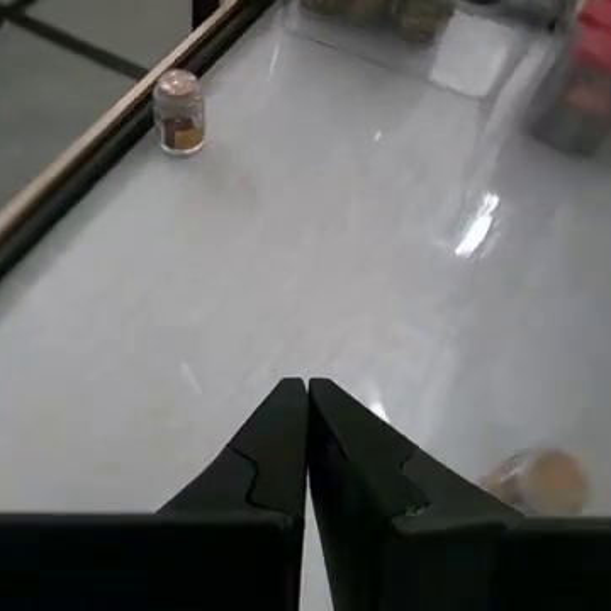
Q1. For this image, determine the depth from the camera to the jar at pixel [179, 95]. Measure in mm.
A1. 420

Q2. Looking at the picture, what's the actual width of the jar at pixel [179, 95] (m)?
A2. 0.039

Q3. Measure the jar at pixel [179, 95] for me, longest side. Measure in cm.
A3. 6.6

